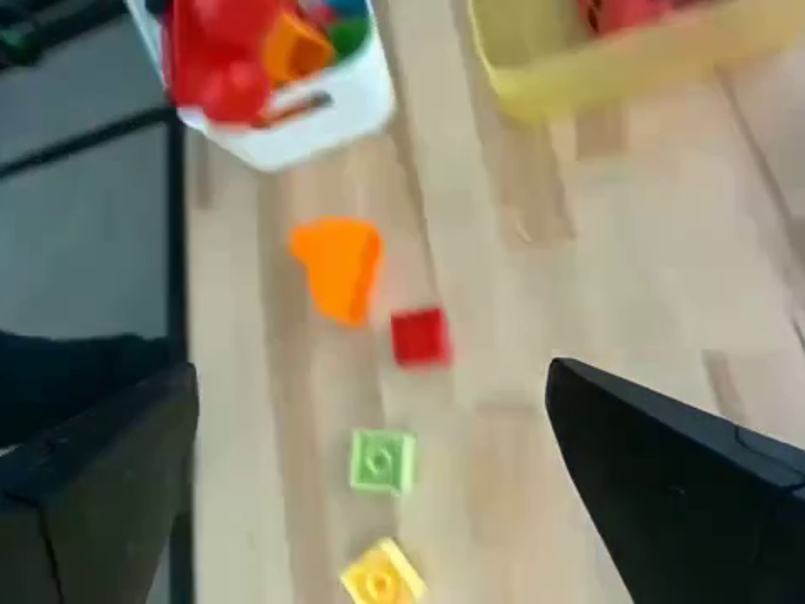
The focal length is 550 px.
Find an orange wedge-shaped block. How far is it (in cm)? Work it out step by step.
Location: (339, 242)
Edge pixels: (337, 218), (337, 321)
Apparent size = 321 - 218 = 103 px
Real size ~ 6.6 cm
Distance from the camera = focal length * real size / apparent size = 550 * 6.6 / 103 = 35.2 cm
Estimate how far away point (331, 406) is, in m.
0.353
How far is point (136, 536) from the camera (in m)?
0.080
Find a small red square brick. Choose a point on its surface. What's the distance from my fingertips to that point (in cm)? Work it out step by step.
Where the fingertips would meet: at (387, 392), depth ~ 10.9 cm
Small red square brick: at (421, 333), depth ~ 32.4 cm
Forward = object depth - fingertip depth = 32.4 - 10.9 = 21.5 cm
Right of the fingertips ~ 4.1 cm
Down from the fingertips ~ 0.2 cm
Total distance = sqrt(forward**2 + right**2 + down**2) = sqrt(21.5**2 + 4.1**2 + 0.2**2) = 21.9 cm
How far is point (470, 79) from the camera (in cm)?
37.8
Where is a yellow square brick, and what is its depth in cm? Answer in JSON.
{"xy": [379, 579], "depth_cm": 29.5}
